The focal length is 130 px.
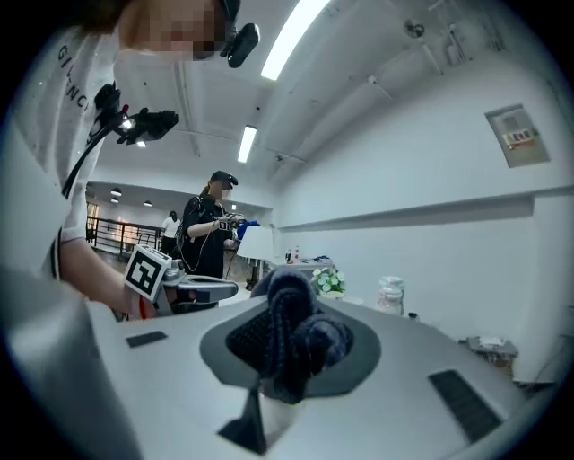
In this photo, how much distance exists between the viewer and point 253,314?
7.6cm

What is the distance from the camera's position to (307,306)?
0.253 feet

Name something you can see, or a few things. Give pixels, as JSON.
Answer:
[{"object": "cloth", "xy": [297, 333]}]

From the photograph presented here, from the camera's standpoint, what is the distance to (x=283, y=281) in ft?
0.270

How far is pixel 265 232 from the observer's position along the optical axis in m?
0.742

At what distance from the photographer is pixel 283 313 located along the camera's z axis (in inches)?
3.00
